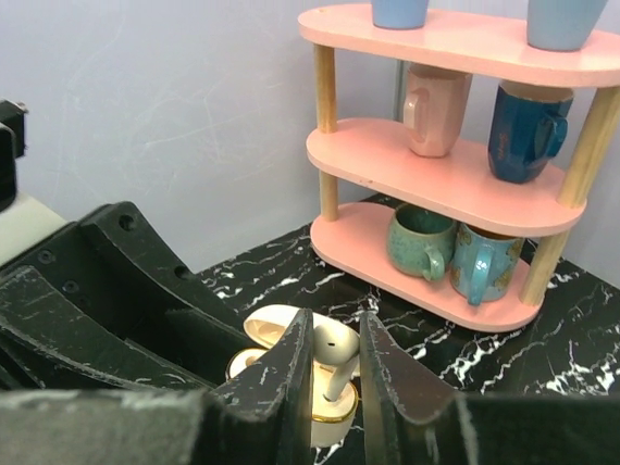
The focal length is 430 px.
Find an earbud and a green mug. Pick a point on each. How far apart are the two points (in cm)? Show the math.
Earbud: at (336, 347), depth ~ 14.5 cm
Green mug: at (433, 243), depth ~ 59.5 cm
Gap across the image ~ 14.1 cm
Depth gap = 59.5 - 14.5 = 45.0 cm
Straight-line distance = sqrt(gap across the image**2 + depth gap**2) = sqrt(14.1**2 + 45.0**2) = 47.2 cm
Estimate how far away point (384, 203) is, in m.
0.85
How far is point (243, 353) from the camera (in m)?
0.18
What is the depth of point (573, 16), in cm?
38.2
